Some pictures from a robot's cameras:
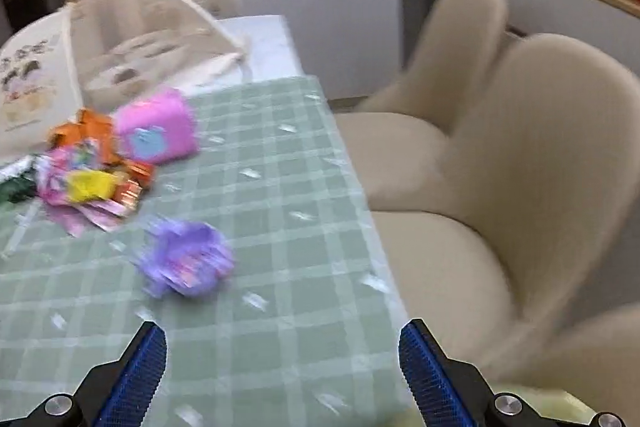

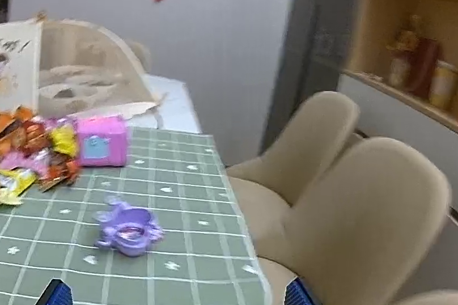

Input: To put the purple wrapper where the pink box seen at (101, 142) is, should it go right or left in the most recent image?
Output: right
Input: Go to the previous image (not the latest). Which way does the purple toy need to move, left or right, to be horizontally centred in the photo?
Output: right
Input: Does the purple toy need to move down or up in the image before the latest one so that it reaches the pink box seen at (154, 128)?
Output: up
